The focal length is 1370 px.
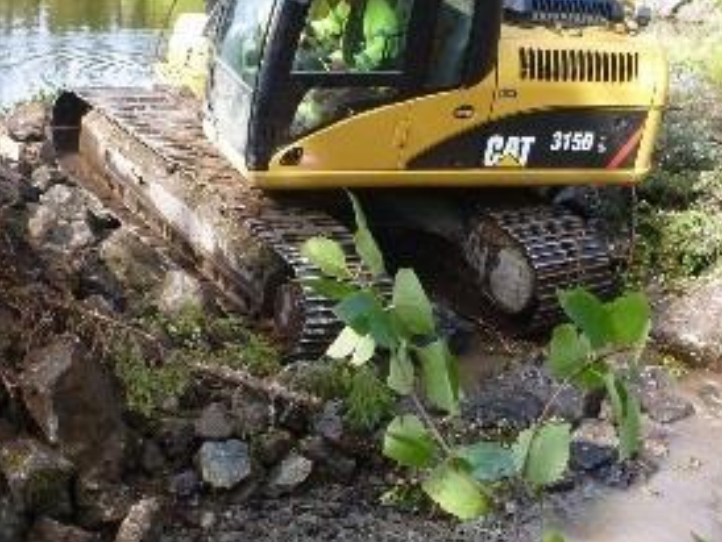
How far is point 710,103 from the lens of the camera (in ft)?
42.6

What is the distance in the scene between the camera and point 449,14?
26.7 ft

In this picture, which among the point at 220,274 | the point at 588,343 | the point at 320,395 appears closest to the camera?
the point at 588,343

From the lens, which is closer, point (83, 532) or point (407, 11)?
point (83, 532)

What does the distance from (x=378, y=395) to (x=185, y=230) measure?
7.77 ft

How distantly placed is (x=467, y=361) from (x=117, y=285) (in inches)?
84.9

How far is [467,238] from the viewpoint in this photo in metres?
9.03

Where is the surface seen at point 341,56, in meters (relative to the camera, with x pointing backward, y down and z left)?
(-7.91, -1.23, 0.12)

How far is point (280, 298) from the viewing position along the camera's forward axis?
791 cm

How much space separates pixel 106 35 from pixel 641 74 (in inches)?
627

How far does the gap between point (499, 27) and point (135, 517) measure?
12.9ft

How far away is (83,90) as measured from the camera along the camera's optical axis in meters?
10.5

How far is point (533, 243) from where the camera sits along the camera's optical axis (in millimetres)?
8505

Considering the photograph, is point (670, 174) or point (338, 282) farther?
point (670, 174)

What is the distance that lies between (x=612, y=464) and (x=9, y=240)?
3366 mm

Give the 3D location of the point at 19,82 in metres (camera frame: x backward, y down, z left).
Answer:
(-18.51, -2.56, 4.65)

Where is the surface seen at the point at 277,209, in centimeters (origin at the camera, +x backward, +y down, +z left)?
(-826, -37, 50)

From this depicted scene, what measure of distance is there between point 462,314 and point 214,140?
1.98 m

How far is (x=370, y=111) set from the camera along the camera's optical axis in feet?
26.3

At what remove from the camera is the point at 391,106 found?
26.5ft

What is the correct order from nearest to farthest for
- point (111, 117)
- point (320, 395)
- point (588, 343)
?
point (588, 343)
point (320, 395)
point (111, 117)

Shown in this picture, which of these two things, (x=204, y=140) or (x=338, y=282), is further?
(x=204, y=140)

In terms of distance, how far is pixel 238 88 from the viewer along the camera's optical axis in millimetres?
8086
